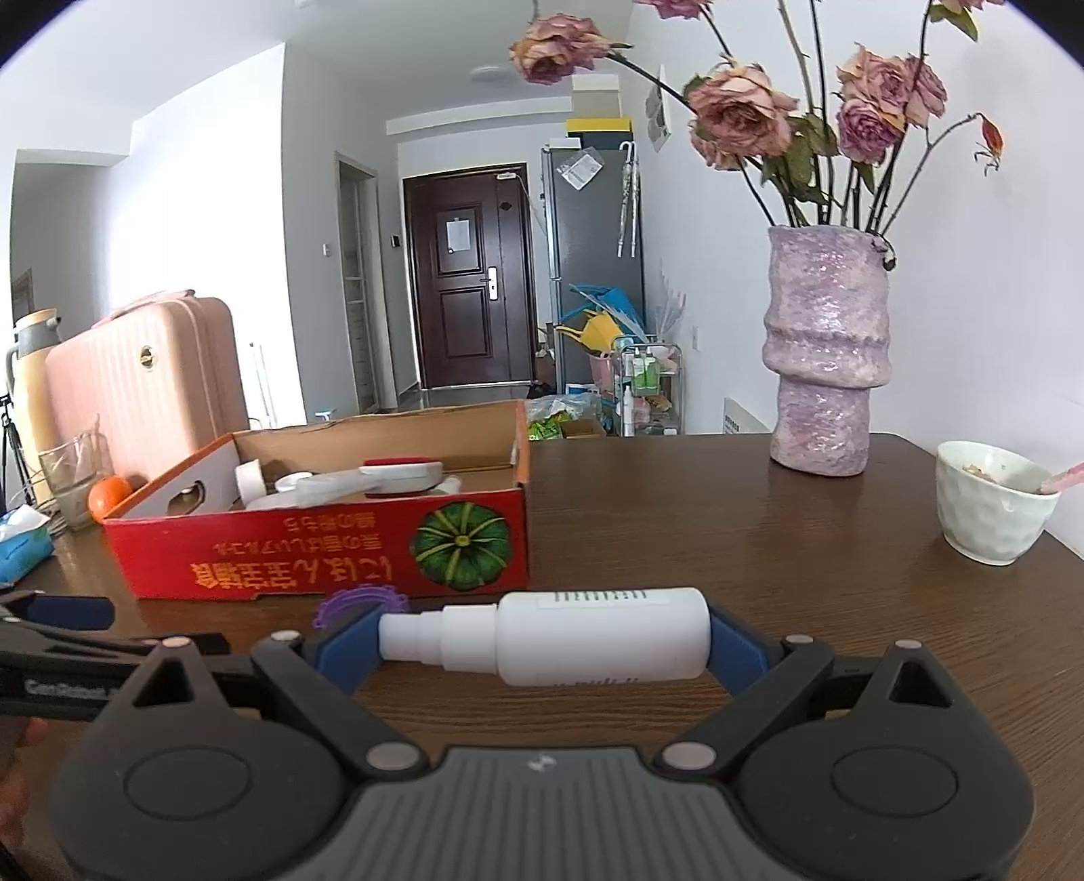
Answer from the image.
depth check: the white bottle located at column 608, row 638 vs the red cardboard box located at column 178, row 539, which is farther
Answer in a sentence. The red cardboard box is deeper.
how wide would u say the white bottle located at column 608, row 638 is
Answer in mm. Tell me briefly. 24 mm wide.
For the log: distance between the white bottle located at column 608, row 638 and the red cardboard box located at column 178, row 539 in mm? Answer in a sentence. I'd say 305 mm.
